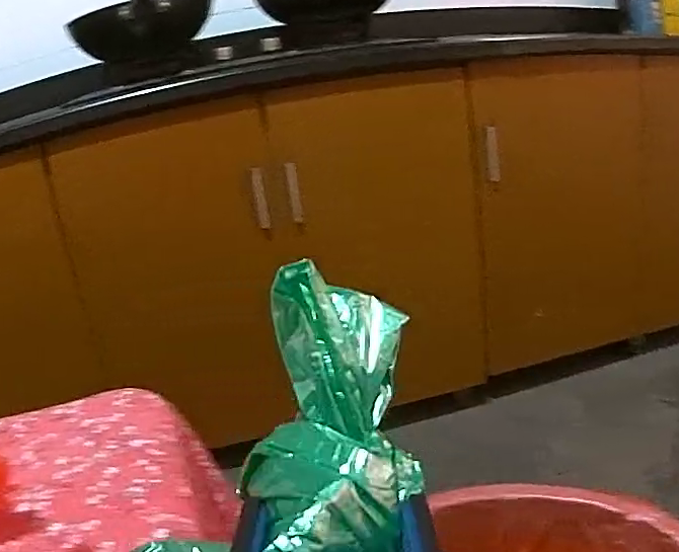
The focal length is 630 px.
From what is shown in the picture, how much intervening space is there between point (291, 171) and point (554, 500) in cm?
82.4

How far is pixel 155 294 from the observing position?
107.6 centimetres

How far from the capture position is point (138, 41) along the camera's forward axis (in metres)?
1.134

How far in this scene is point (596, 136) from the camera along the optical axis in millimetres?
1186

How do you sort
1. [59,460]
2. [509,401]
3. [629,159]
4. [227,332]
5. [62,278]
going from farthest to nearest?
[509,401] → [629,159] → [227,332] → [62,278] → [59,460]

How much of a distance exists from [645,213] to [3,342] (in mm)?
1343

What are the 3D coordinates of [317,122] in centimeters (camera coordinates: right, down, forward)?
(-3.7, -26.8, 105.9)

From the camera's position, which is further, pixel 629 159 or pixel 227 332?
pixel 629 159

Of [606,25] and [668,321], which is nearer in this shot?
[668,321]

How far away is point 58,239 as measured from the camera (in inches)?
39.59

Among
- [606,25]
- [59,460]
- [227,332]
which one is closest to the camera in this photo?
[59,460]

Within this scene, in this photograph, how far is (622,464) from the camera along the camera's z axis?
1.064 metres

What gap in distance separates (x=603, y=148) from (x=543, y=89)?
0.187 m

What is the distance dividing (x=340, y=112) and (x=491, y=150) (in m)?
0.299

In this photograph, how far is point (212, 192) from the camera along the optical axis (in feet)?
3.450

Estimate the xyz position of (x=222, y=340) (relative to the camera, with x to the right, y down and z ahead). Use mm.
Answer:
(-216, 117, 1134)

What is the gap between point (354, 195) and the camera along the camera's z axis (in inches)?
43.84

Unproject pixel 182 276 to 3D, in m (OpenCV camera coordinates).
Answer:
(-0.276, -0.004, 1.081)

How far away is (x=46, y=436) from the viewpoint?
489 mm

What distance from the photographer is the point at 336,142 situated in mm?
1078

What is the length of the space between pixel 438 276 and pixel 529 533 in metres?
0.863

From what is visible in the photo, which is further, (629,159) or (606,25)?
(606,25)

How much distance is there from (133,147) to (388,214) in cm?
46.8
